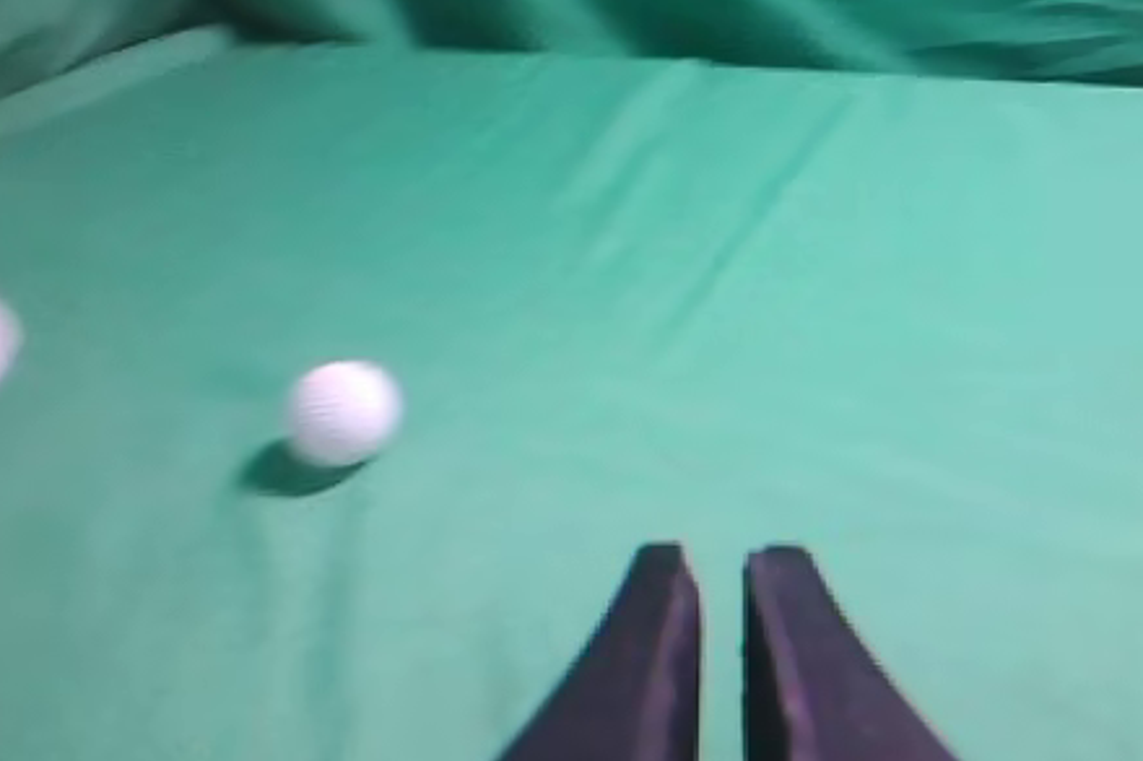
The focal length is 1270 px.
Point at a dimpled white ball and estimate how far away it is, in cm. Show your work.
Location: (341, 406)
Edges: (289, 414), (401, 414)
Size in pixels = 401 − 289 = 112 px
True size ≈ 4.1 cm
Depth = focal length × true size ÷ size in pixels = 1270 × 4.1 ÷ 112 = 46.5 cm
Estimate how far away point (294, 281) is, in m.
0.637
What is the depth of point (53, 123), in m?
0.896
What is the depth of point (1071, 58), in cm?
68.1
